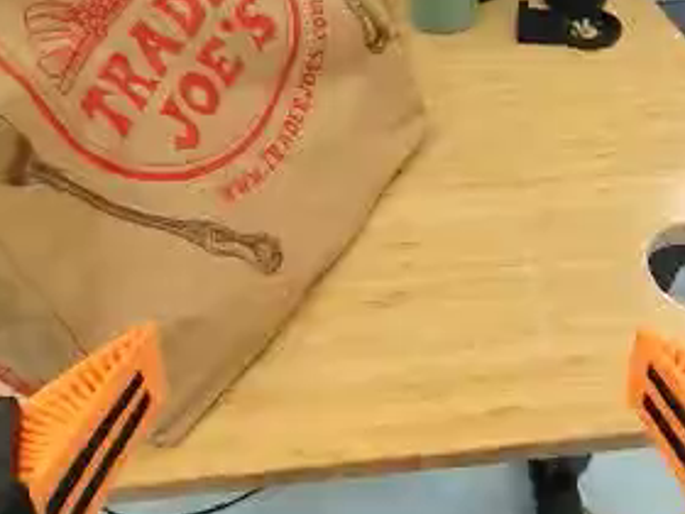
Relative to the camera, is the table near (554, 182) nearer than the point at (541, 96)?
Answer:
Yes.
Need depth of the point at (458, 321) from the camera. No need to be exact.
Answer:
Roughly 36 centimeters.
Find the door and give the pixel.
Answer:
Door not visible.
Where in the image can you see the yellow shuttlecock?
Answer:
Yellow shuttlecock not visible.
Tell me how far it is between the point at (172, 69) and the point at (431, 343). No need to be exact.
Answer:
Roughly 21 centimeters.
